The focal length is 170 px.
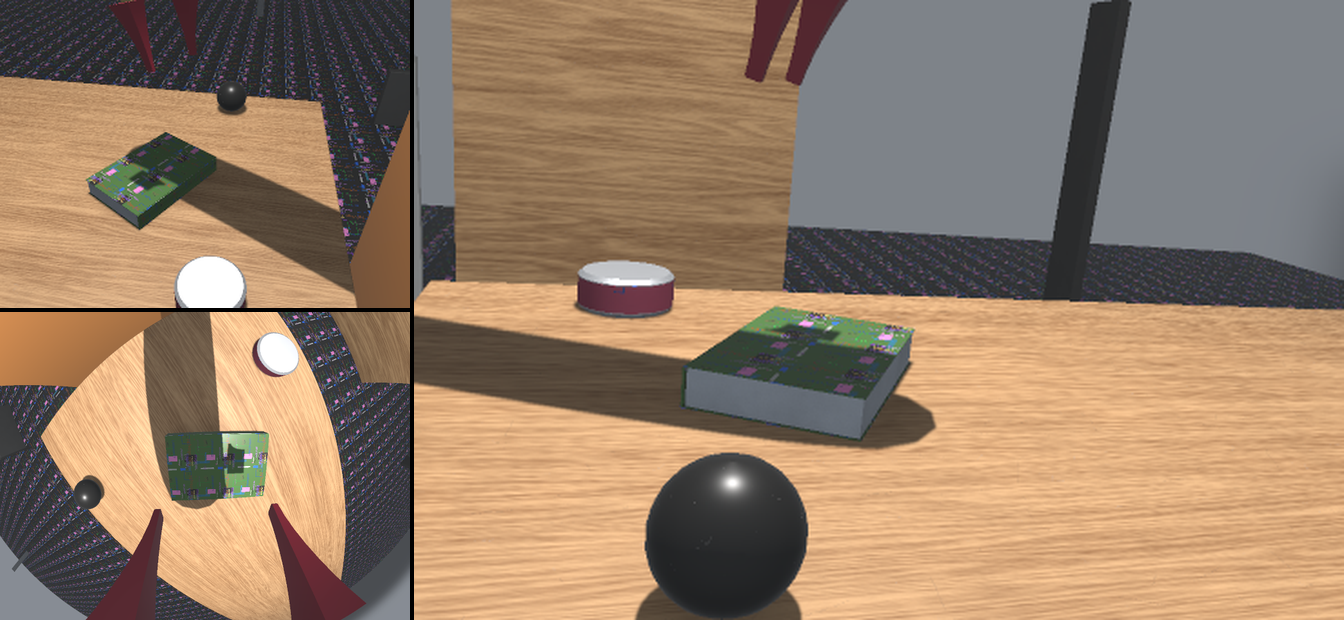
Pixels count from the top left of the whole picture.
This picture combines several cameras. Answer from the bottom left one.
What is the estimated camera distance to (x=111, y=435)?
302mm

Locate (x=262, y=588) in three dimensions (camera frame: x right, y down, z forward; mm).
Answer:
(220, 470, 504)

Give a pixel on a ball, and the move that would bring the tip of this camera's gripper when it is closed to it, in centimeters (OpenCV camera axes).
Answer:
(87, 493), offset (-24.6, 2.5, 17.0)

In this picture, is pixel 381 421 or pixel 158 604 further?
pixel 158 604

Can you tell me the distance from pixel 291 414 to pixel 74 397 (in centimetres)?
46.1

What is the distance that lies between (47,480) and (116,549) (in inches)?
33.85

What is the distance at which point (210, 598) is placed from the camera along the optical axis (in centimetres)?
50.9

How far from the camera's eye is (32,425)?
834 millimetres

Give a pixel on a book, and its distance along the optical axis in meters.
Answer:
(216, 464), 0.299 meters

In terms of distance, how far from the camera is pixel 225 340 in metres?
0.252

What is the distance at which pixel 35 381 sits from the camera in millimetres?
290

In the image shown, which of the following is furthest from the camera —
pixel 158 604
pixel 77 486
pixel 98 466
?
pixel 158 604

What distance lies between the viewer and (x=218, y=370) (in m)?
0.272

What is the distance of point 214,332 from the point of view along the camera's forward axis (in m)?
0.245

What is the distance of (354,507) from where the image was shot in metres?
1.205

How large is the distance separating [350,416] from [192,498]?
52.75 inches

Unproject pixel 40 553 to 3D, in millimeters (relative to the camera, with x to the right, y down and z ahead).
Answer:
(-2338, 1244, 1350)

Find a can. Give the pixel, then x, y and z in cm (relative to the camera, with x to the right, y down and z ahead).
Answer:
(275,355), at (12.2, -19.1, 23.1)

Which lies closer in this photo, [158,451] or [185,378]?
[185,378]

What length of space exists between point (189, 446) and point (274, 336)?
0.253m
